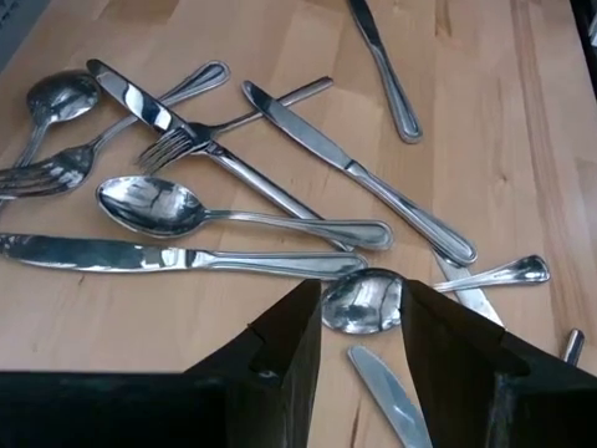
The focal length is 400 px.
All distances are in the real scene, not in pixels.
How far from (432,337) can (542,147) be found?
349 millimetres

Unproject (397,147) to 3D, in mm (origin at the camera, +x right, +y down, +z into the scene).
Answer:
(79, -61, 318)

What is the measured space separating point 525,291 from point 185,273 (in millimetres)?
232

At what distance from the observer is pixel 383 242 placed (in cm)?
26.7

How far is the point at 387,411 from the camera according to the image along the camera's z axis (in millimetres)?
222

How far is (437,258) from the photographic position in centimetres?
27.6

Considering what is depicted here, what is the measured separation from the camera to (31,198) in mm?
239

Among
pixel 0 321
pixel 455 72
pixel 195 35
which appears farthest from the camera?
pixel 455 72

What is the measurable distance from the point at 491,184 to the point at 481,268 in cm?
7.9

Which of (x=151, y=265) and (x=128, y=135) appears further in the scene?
(x=128, y=135)

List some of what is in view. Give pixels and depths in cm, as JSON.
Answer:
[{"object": "fork", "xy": [16, 181], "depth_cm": 23.7}, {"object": "spoon", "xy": [365, 303], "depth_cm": 24.3}]

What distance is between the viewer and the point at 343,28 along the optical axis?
37.4 cm

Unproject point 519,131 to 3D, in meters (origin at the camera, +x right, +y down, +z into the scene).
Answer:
(0.201, -0.084, 0.358)

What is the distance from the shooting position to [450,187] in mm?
310

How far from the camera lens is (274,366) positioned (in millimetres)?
62

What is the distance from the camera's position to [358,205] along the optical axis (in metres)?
0.28

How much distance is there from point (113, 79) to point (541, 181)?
34.4 cm

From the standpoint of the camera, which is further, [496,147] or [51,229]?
[496,147]
